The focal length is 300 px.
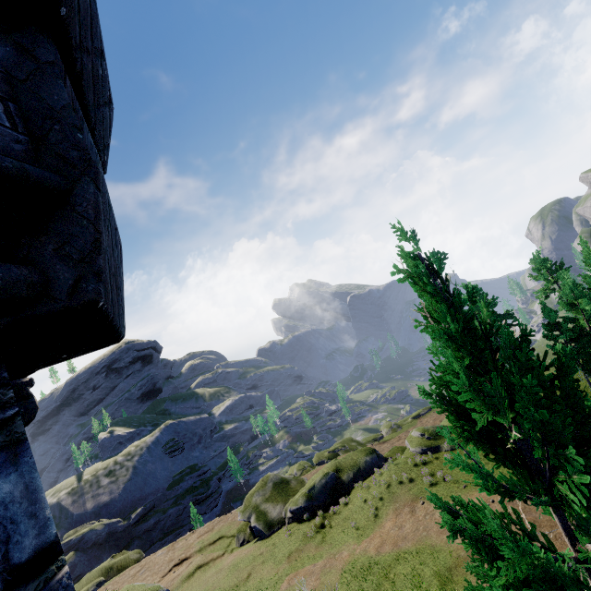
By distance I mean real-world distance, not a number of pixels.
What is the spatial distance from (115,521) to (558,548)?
333 feet

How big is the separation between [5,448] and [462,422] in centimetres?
494

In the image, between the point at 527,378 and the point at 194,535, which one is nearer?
the point at 527,378

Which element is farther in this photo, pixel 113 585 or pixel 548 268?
pixel 113 585

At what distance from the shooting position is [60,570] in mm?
1171

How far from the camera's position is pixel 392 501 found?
2611 centimetres

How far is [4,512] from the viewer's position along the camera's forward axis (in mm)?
1066

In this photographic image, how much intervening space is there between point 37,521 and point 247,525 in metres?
48.3

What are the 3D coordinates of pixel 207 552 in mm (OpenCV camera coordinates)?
(-13169, 38403, 44125)

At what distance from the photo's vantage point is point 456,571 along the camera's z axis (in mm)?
17234

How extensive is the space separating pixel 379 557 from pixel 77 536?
88.7 metres

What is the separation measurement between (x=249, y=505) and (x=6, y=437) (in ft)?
149

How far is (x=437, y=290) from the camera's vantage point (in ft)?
14.0

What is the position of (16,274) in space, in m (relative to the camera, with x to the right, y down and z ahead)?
(-0.94, -0.07, 0.99)

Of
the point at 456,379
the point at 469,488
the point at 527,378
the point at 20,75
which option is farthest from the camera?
the point at 469,488

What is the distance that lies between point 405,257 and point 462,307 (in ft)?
3.70

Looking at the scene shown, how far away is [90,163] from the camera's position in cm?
126

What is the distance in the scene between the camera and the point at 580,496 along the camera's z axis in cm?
314

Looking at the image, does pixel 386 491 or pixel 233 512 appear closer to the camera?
pixel 386 491

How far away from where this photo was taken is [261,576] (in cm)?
2788

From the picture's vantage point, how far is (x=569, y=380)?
3.49 metres

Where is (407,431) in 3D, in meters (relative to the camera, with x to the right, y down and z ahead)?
(22.80, 27.69, 60.06)

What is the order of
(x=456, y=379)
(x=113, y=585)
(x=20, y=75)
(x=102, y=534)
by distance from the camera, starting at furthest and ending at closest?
(x=102, y=534)
(x=113, y=585)
(x=456, y=379)
(x=20, y=75)
